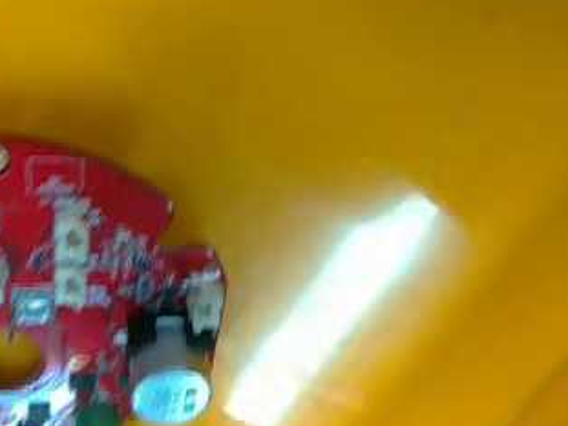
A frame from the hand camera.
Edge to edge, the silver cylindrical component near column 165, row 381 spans 1.5 centimeters.
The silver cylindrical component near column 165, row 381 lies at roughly 13.7 centimeters from the camera.
